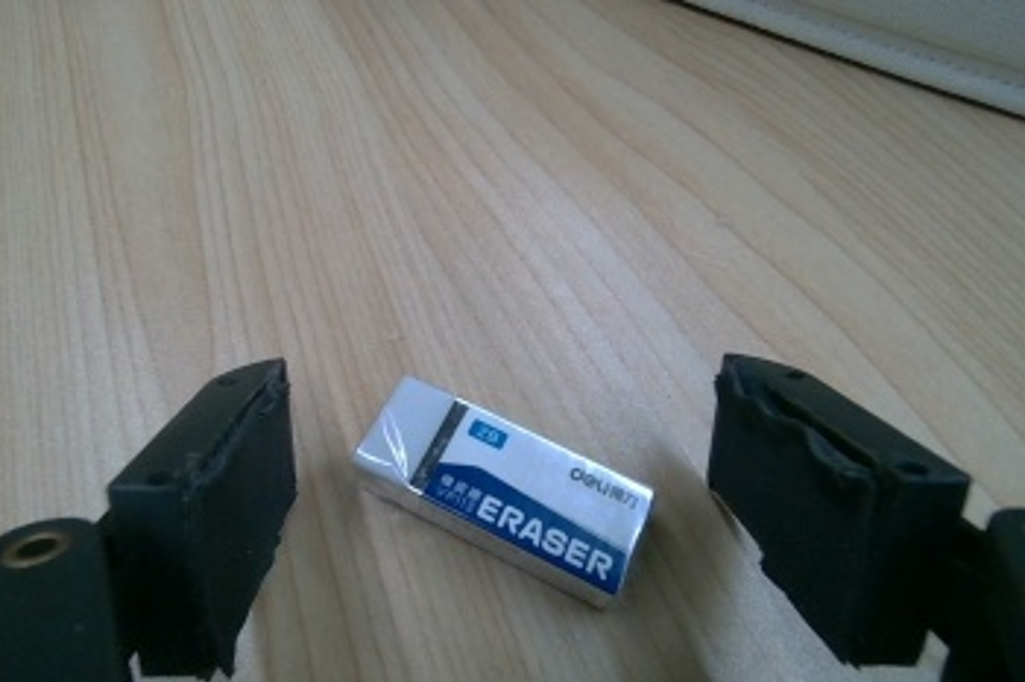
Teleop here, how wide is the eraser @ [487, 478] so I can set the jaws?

around 2 centimeters

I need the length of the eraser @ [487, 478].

around 4 centimeters

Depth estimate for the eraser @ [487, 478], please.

around 9 centimeters

